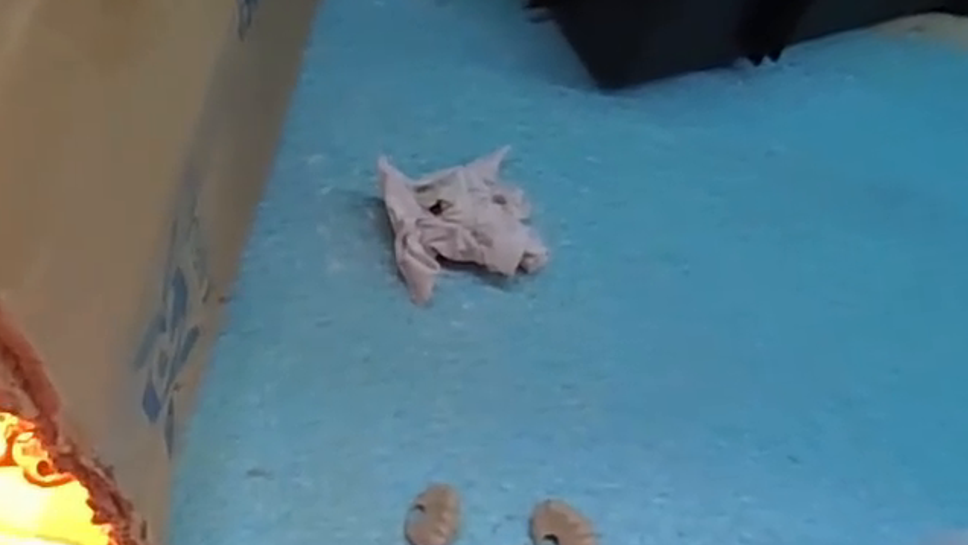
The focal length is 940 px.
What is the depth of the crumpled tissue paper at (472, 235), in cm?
39.6
